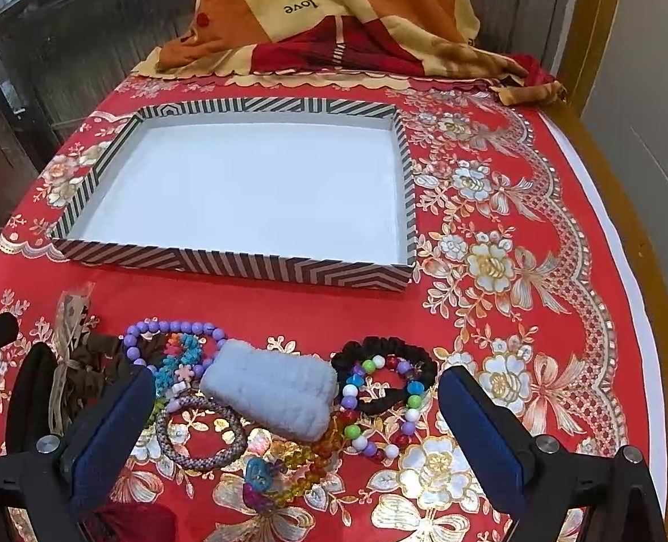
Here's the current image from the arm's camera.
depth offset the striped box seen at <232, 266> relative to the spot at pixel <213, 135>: -13 centimeters
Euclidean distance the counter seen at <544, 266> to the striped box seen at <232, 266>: 28 centimeters
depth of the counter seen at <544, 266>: 29 centimeters
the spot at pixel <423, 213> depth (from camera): 33 centimeters
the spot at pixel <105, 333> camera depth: 24 centimeters
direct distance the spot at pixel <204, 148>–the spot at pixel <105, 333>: 24 centimeters
